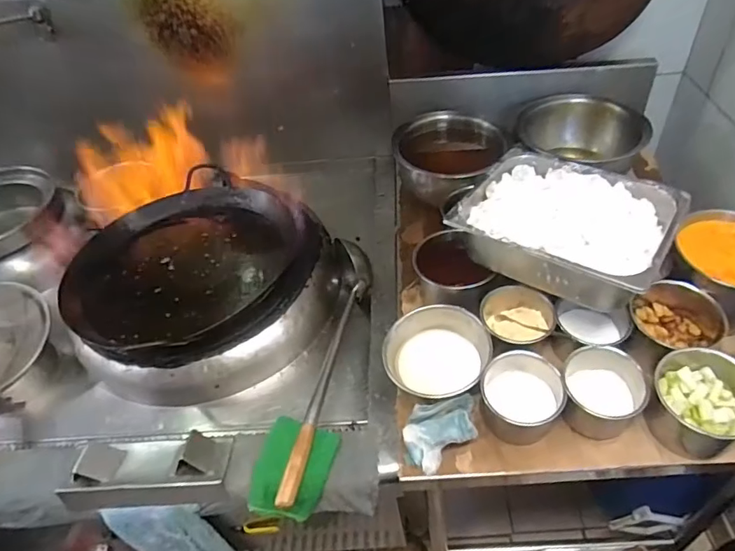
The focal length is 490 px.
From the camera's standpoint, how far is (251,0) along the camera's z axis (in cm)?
113.3

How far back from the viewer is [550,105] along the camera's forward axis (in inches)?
42.02

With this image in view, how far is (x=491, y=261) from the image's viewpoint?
817 mm

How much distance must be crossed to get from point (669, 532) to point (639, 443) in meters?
0.545

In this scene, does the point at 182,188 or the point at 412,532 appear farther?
the point at 412,532

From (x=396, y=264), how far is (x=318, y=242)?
0.556 ft

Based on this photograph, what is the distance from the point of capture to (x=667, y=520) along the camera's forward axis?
1.009m

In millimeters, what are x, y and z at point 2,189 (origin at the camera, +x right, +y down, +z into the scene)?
(-871, -206, 1278)

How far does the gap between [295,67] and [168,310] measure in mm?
671

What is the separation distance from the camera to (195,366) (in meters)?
0.908

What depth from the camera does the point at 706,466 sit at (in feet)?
2.169

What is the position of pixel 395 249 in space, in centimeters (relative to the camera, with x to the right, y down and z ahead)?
(6.4, -5.6, 106.7)

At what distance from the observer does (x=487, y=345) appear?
30.48 inches

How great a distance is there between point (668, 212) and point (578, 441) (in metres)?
0.392

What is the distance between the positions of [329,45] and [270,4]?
151mm

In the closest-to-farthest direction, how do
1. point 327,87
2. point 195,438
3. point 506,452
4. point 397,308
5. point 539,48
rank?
point 506,452, point 195,438, point 397,308, point 539,48, point 327,87

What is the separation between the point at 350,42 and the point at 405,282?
0.596 meters

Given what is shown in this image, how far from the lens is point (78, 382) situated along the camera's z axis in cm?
108.4

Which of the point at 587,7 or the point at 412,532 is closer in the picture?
the point at 587,7

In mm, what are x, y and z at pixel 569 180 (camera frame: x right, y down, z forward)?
(346, -163, 814)

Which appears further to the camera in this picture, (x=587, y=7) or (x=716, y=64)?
(x=716, y=64)

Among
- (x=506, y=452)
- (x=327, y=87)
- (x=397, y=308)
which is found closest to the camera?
(x=506, y=452)

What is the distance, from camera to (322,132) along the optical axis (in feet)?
4.363
